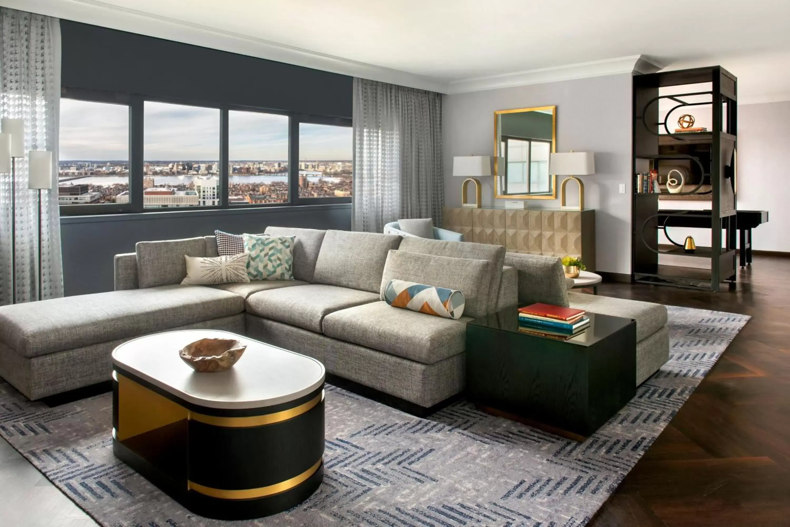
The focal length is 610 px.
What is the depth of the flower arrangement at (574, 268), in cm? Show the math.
Endpoints: (563, 266), (585, 266)
Actual span ≈ 17.9 cm
Span in the image = 585 - 563 = 22 px
Distance from the camera = focal length * actual span / span in the image = 610 * 17.9 / 22 = 496.3 cm
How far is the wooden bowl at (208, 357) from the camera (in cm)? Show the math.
Endpoints: (178, 351), (244, 351)
Actual span ≈ 26.9 cm
Span in the image = 244 - 178 = 66 px
Distance from the camera = focal length * actual span / span in the image = 610 * 26.9 / 66 = 248.6 cm
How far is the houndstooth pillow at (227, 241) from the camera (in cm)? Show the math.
Endpoints: (216, 242), (244, 242)
Actual span ≈ 20.6 cm
Span in the image = 244 - 216 = 28 px
Distance from the camera = focal length * actual span / span in the image = 610 * 20.6 / 28 = 448.8 cm
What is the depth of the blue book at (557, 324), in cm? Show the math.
Endpoints: (518, 322), (589, 322)
Actual span ≈ 34.1 cm
Span in the image = 589 - 518 = 71 px
Distance from the camera = focal length * actual span / span in the image = 610 * 34.1 / 71 = 293.0 cm
